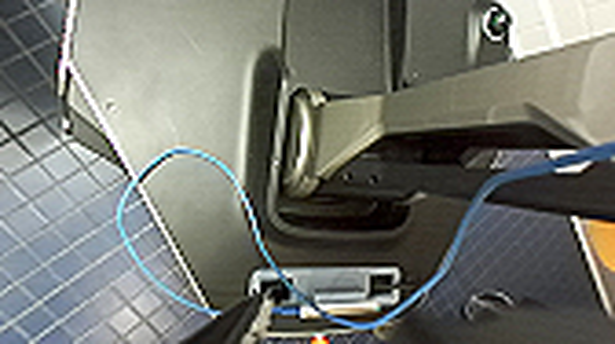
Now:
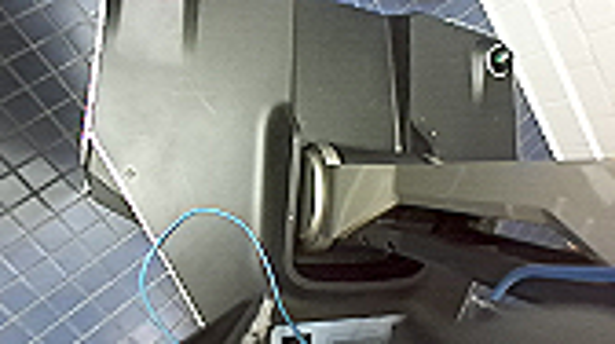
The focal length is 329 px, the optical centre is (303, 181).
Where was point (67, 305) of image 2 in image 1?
[49, 252]
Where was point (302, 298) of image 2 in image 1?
[284, 244]
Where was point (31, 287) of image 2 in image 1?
[10, 232]
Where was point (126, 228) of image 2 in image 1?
[111, 176]
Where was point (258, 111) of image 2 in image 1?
[246, 53]
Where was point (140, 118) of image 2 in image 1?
[122, 51]
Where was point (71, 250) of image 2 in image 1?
[52, 198]
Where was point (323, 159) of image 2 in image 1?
[312, 103]
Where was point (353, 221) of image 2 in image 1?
[338, 156]
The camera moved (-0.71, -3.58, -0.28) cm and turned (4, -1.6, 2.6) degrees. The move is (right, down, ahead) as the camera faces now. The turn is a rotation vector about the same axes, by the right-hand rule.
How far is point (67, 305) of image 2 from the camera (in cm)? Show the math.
In image 1: (49, 252)
Lens distortion: small
Without the rotation = (49, 252) rotated by (-4, 1.6, -2.6) degrees = (63, 286)
Disparity in y = 286 - 305 = -19 px
Pixels from centre = 286 - 181 = 105 px
Depth = (focal length * move down - pixels from centre * move ahead) / disparity = (329 * (-3.58) - 105 * (-0.28)) / (-19) = (-1177.82 - (-29.4)) / (-19) = -1148.42 / (-19) = 60.4 cm
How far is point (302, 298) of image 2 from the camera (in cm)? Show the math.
In image 1: (284, 244)
Lens distortion: small
Without the rotation = (284, 244) rotated by (-4, 1.6, -2.6) degrees = (296, 269)
Disparity in y = 269 - 298 = -29 px
Pixels from centre = 269 - 181 = 88 px
Depth = (focal length * move down - pixels from centre * move ahead) / disparity = (329 * (-3.58) - 88 * (-0.28)) / (-29) = (-1177.82 - (-24.64)) / (-29) = -1153.18 / (-29) = 39.8 cm
